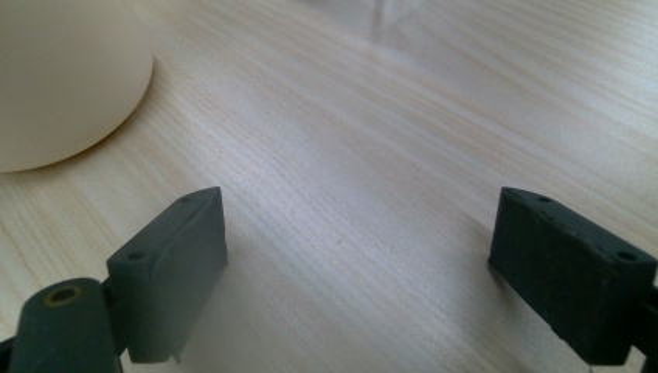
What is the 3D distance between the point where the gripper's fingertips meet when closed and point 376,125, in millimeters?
35

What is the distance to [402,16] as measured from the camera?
15.7 centimetres

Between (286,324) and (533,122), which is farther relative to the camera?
(533,122)

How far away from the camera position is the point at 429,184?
11.6 cm

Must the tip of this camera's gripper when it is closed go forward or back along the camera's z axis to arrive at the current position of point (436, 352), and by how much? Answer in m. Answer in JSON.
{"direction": "back", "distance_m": 0.020}

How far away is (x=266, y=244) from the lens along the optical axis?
107 mm

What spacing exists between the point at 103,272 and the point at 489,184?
12.9 centimetres

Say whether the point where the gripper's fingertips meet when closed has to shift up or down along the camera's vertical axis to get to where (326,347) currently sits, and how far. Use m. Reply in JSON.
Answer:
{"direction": "down", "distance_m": 0.038}

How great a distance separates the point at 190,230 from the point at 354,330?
5.3 cm

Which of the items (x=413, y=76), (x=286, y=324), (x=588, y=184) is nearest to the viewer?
(x=286, y=324)

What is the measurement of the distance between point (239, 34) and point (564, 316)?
0.508ft

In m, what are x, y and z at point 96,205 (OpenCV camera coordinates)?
(-0.079, 0.007, 0.114)

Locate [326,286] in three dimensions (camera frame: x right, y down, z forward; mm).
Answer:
(-1, 30, 100)

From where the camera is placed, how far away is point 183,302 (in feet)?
0.230

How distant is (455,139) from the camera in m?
0.125

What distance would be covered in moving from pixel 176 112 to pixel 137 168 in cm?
2.7

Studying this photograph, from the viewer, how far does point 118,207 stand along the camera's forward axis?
0.114 m

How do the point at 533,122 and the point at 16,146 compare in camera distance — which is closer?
the point at 16,146

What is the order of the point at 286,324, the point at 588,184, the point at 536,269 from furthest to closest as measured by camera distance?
the point at 588,184 > the point at 286,324 > the point at 536,269

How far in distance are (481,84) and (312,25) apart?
0.260 feet

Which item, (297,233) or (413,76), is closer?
(297,233)

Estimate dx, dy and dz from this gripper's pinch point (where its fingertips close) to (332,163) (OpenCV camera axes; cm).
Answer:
(-0.7, -1.4, 0.8)

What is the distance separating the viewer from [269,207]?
113 mm

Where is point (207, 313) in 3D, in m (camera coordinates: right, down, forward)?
(-0.035, 0.037, 0.097)

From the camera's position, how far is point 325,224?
0.110m

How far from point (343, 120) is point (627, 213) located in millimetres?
101

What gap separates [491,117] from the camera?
0.426 ft
